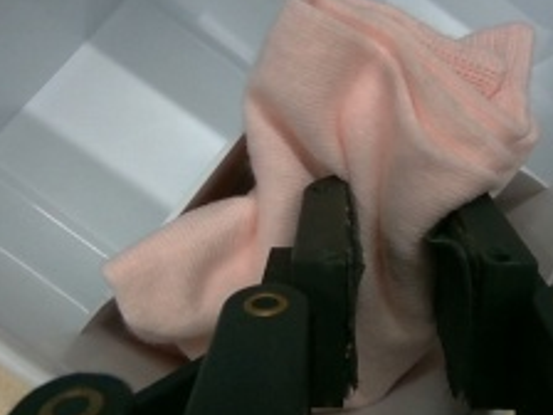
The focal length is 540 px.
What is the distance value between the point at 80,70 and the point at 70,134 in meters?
0.020

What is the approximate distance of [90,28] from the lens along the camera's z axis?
0.528ft

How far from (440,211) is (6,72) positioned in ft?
0.382

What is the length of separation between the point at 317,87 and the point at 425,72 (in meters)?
0.018

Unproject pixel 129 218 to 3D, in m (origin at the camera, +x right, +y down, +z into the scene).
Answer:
(-0.040, 0.003, 0.157)

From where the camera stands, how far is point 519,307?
0.224 feet

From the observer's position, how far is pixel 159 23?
16.6 cm

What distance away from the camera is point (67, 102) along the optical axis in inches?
6.31

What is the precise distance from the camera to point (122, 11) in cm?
16.6

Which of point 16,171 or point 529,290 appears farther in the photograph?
point 16,171

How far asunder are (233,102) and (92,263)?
60 millimetres

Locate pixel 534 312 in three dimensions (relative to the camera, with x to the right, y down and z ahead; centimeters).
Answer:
(3.2, 1.3, 6.4)

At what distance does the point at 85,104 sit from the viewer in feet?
0.527

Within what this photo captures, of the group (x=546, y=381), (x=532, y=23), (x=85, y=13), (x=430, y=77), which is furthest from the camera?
(x=532, y=23)

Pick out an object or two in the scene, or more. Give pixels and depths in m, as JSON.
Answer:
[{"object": "divided tray", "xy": [45, 124], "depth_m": 0.159}]

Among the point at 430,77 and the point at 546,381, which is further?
the point at 430,77

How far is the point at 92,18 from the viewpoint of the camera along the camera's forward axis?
15.9 centimetres

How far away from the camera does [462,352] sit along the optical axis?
7.4 cm
